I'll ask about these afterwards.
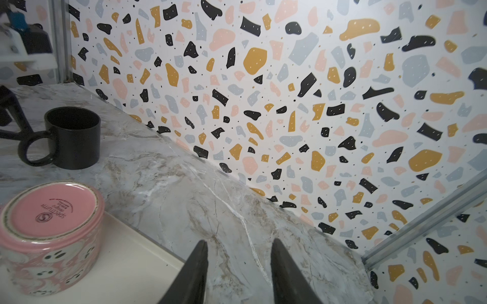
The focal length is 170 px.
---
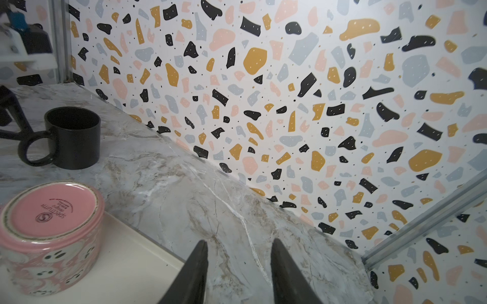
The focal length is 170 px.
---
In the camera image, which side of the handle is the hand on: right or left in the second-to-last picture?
Right.
